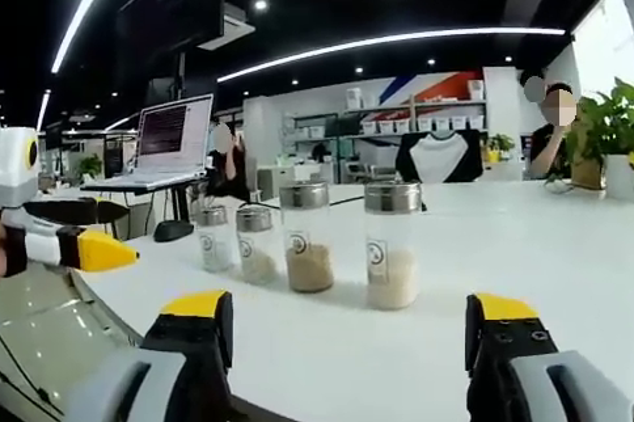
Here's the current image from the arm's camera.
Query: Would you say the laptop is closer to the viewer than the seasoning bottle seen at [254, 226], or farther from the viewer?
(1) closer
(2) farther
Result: (2) farther
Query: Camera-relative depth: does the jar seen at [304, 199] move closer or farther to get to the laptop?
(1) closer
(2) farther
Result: (2) farther
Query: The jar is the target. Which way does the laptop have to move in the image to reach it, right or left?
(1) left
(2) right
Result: (2) right
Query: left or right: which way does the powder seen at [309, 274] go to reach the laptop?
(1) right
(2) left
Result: (2) left
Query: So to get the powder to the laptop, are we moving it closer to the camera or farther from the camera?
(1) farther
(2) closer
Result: (1) farther
